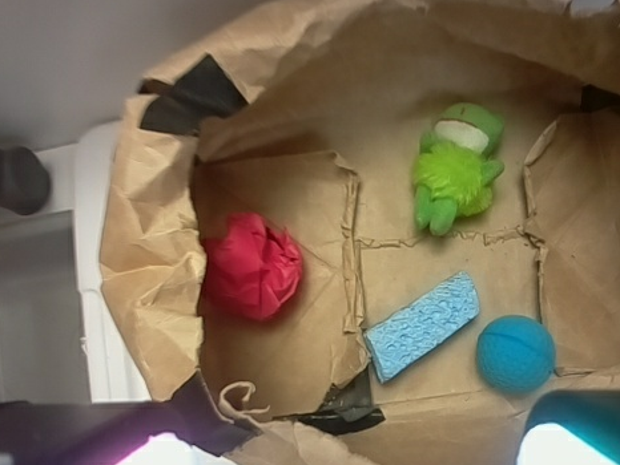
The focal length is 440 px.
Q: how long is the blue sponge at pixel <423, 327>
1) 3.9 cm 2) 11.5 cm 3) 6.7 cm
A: 3
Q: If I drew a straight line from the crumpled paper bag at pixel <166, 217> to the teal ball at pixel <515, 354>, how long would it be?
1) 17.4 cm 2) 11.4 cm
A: 1
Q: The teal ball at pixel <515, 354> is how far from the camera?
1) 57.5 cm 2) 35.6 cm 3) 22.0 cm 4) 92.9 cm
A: 3
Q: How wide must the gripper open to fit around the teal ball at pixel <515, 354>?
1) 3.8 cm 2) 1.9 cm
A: 1
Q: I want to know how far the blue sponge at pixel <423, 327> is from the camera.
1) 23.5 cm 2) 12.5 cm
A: 1
